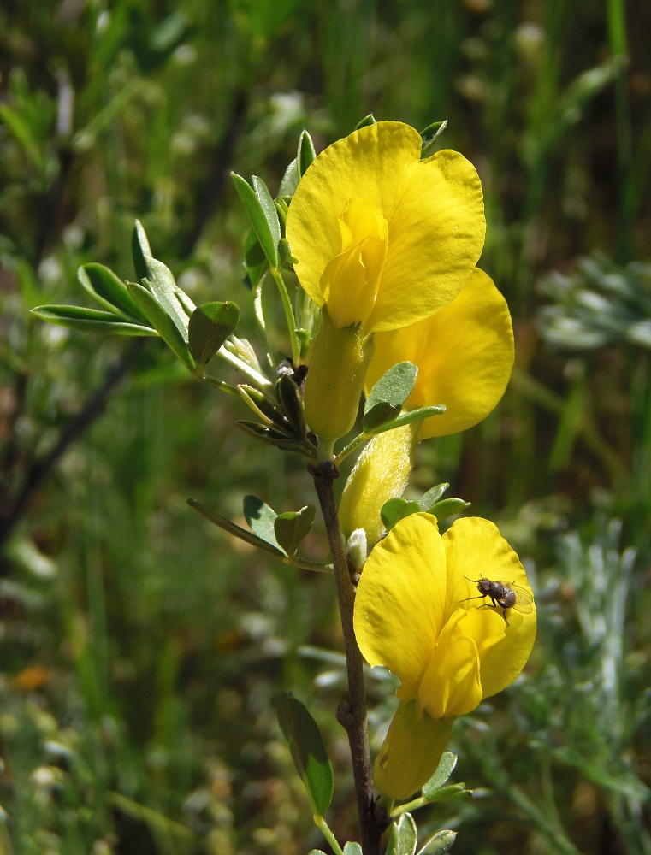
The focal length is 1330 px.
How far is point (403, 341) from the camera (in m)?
0.12
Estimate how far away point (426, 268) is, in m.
0.11
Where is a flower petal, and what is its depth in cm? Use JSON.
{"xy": [408, 212], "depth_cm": 10.8}
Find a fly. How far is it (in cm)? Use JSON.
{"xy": [502, 596], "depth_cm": 10.8}
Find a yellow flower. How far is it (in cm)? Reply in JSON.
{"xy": [439, 634], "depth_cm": 10.9}
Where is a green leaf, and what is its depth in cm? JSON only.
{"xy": [90, 321], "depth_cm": 11.4}
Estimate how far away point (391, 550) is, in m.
0.10
